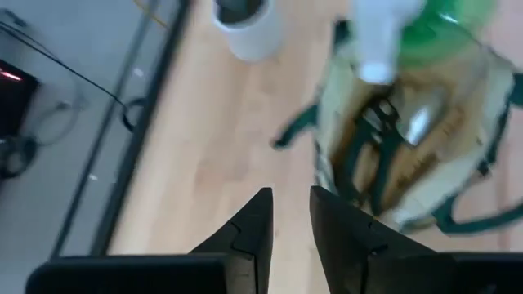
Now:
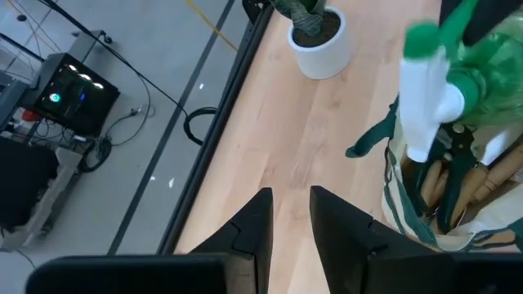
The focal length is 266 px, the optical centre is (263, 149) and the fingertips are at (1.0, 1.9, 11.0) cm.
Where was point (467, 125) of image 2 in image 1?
[394, 105]
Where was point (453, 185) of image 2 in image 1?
[381, 167]
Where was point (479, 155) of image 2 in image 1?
[403, 133]
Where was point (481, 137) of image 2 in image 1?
[405, 115]
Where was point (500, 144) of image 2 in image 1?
[425, 121]
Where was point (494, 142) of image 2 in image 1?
[418, 119]
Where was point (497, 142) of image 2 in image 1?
[420, 119]
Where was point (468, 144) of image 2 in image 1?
[393, 123]
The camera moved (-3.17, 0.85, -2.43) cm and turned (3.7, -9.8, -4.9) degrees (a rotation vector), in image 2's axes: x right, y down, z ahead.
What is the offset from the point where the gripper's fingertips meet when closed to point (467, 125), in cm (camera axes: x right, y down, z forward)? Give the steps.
Same point in image 1: (394, 105)
Lens distortion: small, but the shift is too small to rely on once the turn is undone
Estimated depth ≈ 24.0 cm
Right of the camera ≈ 18.7 cm
Down from the camera ≈ -2.2 cm
Offset = (right, down, depth) - fingertips = (18.7, -2.2, 24.0) - (1.0, 1.9, 11.0) = (17.7, -4.1, 13.0) cm
Between the fingers? no
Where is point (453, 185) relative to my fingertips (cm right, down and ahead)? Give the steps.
Same point in image 1: (381, 167)
Lens distortion: small, but the shift is too small to rely on once the turn is undone
Estimated depth ≈ 24.7 cm
Right of the camera ≈ 17.9 cm
Down from the camera ≈ 3.4 cm
Offset = (right, down, depth) - fingertips = (17.9, 3.4, 24.7) - (1.0, 1.9, 11.0) = (16.9, 1.5, 13.7) cm
Between the fingers? no
